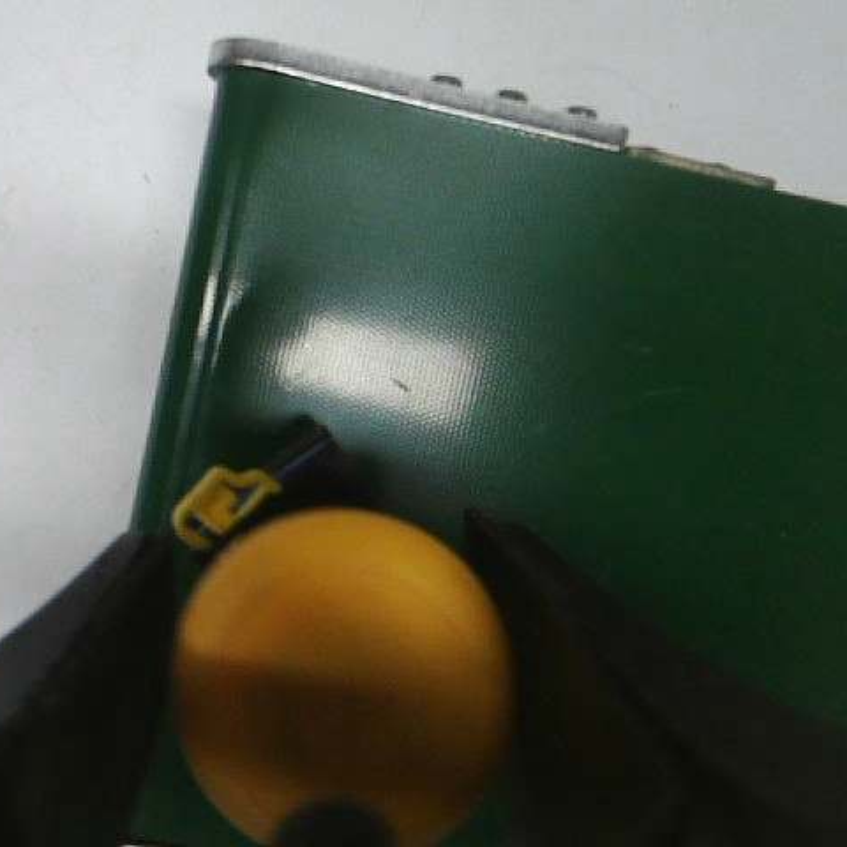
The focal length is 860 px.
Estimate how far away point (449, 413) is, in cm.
17.1
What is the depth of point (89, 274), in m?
0.230
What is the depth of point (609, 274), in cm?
17.1
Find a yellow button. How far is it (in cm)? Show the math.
Pixel: (344, 667)
Opposite edges: (173, 672), (510, 681)
Apparent size = √((510 - 173)² + (681 - 672)²) = 337 px
True size ≈ 4.2 cm
Distance from the camera = focal length × true size / apparent size = 860 × 4.2 / 337 = 10.7 cm
